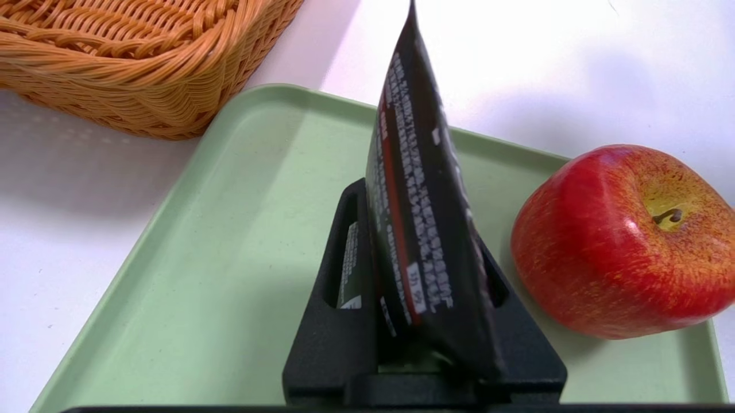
| measured distance the surface at (233,318) to the tube located at (419,201) (cm) | 13.1 |
| less depth (the tube located at (419,201) vs the surface at (258,31)) | tube located at (419,201) |
| distance to the surface at (144,108) minus distance to the surface at (544,253) (cm) | 2.9 |
| line length the surface at (250,235) to the surface at (447,58) (cm) | 18.8 |
| the surface at (250,235) z-depth (cm) | 18.6 |
